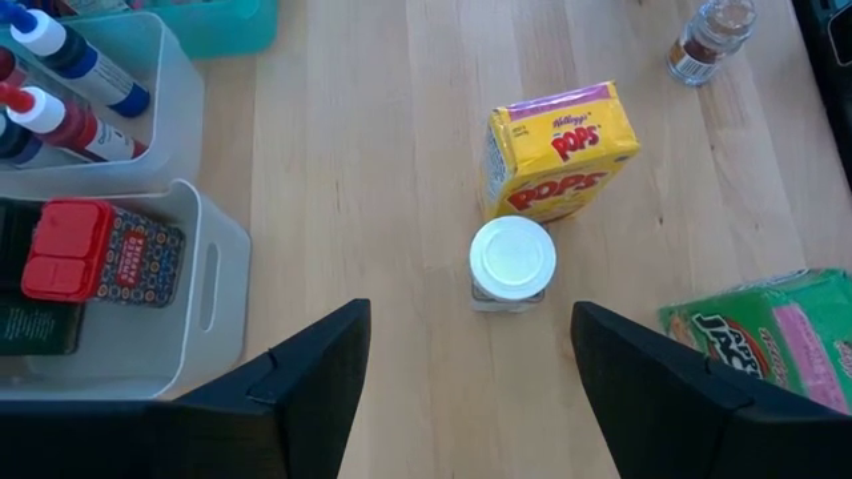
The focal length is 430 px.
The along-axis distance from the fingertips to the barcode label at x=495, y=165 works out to 146 mm.
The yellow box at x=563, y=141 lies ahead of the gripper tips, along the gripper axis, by 126 mm.
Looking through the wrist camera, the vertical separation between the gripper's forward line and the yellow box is 30 mm up.
